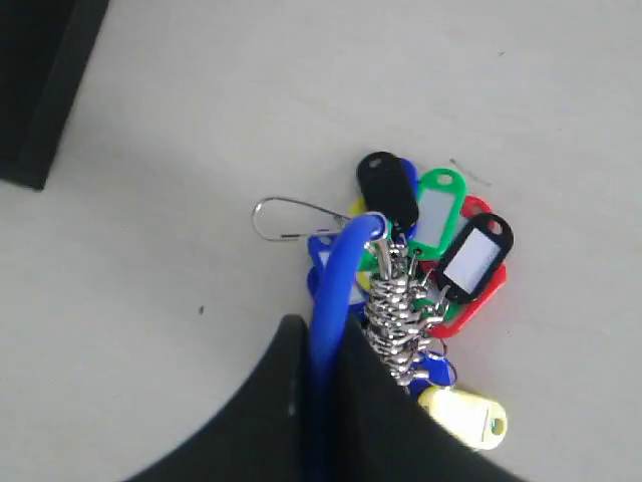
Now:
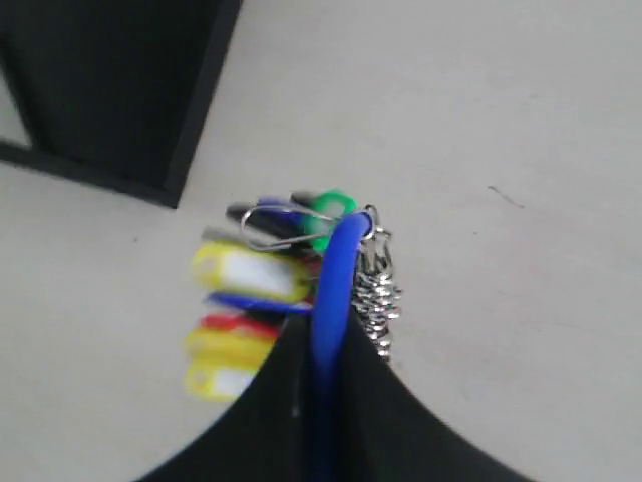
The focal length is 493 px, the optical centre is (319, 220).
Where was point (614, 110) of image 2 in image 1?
[590, 71]
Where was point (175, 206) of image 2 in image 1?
[39, 185]
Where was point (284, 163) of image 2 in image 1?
[192, 130]
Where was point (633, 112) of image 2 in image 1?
[611, 74]
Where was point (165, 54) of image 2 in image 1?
out of view
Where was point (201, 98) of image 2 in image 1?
[75, 41]
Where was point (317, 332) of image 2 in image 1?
on the gripper
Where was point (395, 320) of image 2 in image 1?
hidden
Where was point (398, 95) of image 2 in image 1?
[338, 47]
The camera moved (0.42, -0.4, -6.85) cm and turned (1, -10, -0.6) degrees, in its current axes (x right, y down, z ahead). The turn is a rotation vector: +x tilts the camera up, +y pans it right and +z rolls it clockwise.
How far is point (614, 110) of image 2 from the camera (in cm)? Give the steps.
In image 1: (590, 71)
Lens distortion: small
Corrected for the turn = (590, 71) rotated by (-1, 10, 0.6) degrees = (715, 66)
Parallax in x = 715 - 614 = 101 px
Pixels from centre = 715 - 319 = 396 px
Depth = (focal length × move right - pixels from centre × move ahead) / parallax = (493 × 0.42 - 396 × (-6.85)) / 101 = (207.06 - (-2712.6)) / 101 = 2919.66 / 101 = 28.9 cm
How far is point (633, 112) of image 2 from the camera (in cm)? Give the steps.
In image 1: (611, 74)
Lens distortion: small
Corrected for the turn = (611, 74) rotated by (-1, 10, 0.6) degrees = (742, 68)
Parallax in x = 742 - 633 = 109 px
Pixels from centre = 742 - 319 = 423 px
Depth = (focal length × move right - pixels from centre × move ahead) / parallax = (493 × 0.42 - 423 × (-6.85)) / 109 = (207.06 - (-2897.55)) / 109 = 3104.61 / 109 = 28.5 cm
